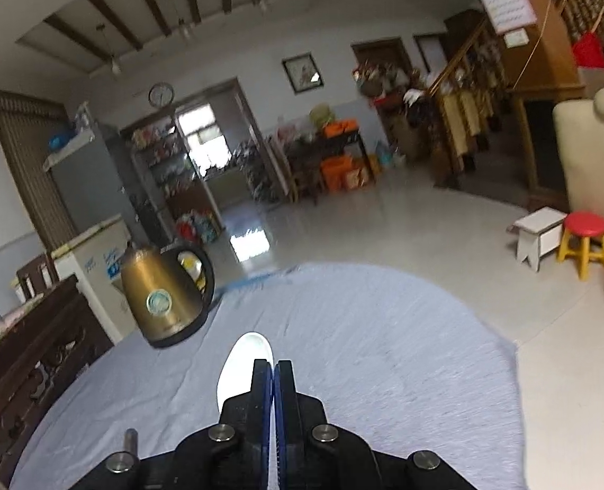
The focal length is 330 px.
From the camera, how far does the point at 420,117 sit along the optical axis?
2.703 m

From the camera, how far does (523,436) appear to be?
21.7 cm

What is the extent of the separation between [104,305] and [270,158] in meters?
3.275

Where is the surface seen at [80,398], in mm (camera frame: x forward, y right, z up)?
(516, -467, -318)

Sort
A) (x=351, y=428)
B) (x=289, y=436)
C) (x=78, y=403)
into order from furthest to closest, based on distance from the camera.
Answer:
(x=78, y=403) → (x=351, y=428) → (x=289, y=436)

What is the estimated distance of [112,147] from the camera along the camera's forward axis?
259.8cm

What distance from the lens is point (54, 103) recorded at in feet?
8.948

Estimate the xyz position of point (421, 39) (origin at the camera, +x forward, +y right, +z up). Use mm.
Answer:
(4296, 2014, 3387)

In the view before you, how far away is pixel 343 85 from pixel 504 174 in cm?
289.9

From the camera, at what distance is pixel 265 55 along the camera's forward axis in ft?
13.152

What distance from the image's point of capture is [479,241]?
5.878 ft

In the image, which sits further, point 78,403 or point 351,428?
point 78,403

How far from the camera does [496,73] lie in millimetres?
2559

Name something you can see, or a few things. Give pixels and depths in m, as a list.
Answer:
- table [395,366]: 0.378 m
- kettle [162,292]: 0.602 m

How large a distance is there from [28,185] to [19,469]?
2583mm

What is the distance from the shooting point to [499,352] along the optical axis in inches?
12.95

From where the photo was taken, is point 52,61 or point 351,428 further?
point 52,61

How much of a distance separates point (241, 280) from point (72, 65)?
3.527 m
